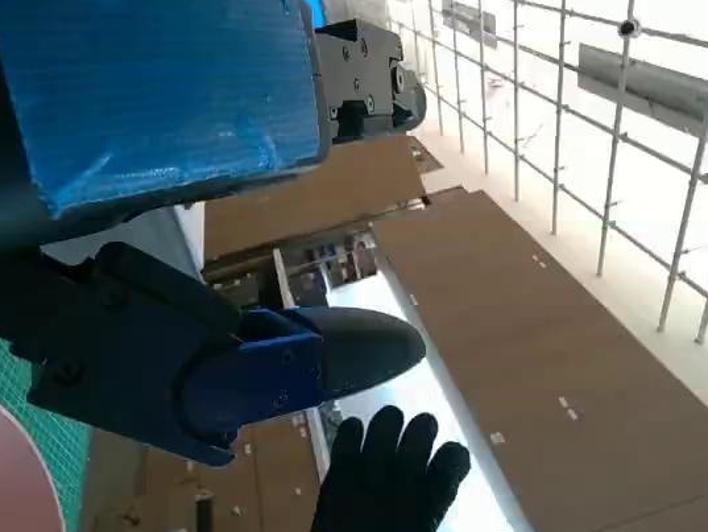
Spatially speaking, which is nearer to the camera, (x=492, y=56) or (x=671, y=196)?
(x=671, y=196)

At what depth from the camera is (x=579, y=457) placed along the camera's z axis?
1.971 m

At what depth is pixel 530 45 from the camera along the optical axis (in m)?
3.815

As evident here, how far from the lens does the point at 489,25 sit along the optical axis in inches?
165.97

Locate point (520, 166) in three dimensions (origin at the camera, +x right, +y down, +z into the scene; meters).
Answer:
(1.346, -0.804, 4.254)

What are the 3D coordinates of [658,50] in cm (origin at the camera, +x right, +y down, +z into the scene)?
(161.6, -114.2, 279.5)

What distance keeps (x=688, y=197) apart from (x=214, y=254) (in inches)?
128.17

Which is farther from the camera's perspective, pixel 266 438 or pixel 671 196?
pixel 671 196

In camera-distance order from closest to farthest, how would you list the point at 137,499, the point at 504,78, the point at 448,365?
the point at 137,499 < the point at 448,365 < the point at 504,78

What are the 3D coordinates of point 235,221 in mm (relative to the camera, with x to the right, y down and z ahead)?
(-980, -370, 4233)

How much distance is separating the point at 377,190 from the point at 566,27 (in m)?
1.758

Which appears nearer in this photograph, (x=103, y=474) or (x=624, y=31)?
(x=103, y=474)

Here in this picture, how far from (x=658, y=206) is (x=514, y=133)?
1.350m

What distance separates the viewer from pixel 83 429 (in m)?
0.580

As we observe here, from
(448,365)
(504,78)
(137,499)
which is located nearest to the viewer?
(137,499)

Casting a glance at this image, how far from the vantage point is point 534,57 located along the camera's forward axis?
3.816 meters

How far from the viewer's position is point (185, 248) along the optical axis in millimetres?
1089

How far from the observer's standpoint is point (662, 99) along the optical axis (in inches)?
110.34

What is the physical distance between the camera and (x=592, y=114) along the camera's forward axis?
11.157ft

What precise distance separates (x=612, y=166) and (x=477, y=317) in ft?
4.790

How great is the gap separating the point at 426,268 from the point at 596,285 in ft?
3.593

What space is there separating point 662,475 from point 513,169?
9.526 ft

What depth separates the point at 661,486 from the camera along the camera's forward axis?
1.828 metres
